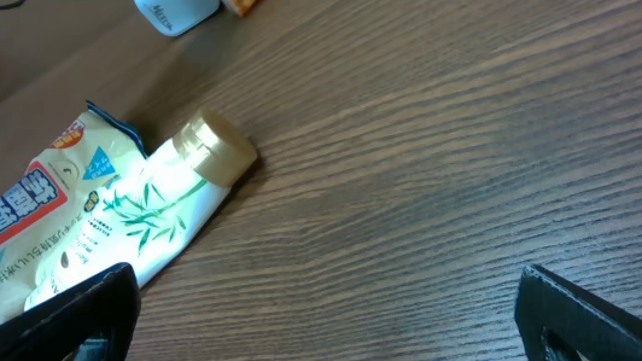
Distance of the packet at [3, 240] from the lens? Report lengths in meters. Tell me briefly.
The packet at [3, 240] sits 0.286 m from the camera.

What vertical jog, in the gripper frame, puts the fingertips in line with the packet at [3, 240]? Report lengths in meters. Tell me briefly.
You'd move 0.114 m down.

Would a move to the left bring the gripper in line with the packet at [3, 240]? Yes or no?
yes

